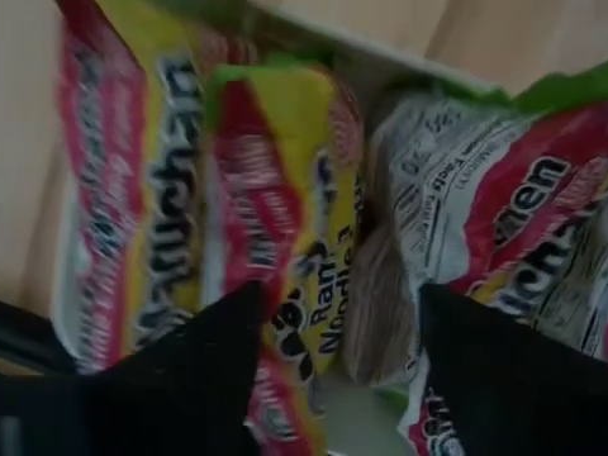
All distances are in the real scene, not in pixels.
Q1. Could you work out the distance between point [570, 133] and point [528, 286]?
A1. approximately 4.0 centimetres

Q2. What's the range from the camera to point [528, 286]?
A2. approximately 10.7 centimetres

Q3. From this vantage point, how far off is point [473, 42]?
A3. approximately 17.4 centimetres

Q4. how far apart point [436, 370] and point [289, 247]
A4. approximately 4.8 centimetres

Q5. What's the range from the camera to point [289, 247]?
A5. approximately 11.2 centimetres

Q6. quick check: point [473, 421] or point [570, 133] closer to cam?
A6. point [473, 421]

